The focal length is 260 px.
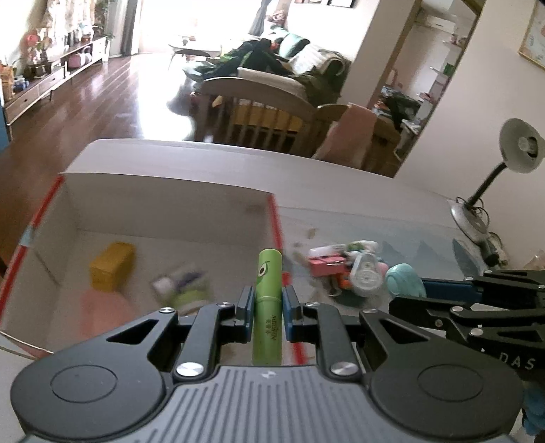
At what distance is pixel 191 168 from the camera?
491mm

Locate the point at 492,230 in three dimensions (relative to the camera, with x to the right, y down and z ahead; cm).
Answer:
(88.7, 2.7, 78.5)

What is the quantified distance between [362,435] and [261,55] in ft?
7.567

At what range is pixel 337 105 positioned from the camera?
1.002 m

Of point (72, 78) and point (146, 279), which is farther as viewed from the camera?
point (72, 78)

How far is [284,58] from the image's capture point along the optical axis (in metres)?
2.382

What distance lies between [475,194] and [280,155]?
0.664m

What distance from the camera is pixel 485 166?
81.3cm

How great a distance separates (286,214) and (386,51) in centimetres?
204.9

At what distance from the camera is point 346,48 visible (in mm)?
1834

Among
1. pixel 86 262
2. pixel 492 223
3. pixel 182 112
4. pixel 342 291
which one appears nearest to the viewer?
pixel 86 262

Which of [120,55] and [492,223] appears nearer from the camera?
[492,223]

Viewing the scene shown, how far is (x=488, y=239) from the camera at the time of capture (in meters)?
0.644

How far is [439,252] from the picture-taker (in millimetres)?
546

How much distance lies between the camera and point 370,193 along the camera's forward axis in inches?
24.44

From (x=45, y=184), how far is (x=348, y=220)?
1.807 metres

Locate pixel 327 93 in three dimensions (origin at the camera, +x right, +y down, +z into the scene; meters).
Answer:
(0.420, -0.970, 1.798)

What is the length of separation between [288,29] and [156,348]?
459.8 centimetres

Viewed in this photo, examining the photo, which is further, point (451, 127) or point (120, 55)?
point (120, 55)

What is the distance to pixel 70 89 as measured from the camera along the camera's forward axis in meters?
2.179

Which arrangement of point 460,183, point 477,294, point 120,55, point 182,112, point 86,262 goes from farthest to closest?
point 120,55, point 182,112, point 460,183, point 86,262, point 477,294

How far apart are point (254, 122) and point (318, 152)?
801 mm

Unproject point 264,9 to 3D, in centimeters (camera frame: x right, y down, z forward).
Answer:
(-11.8, -361.9, 340.9)
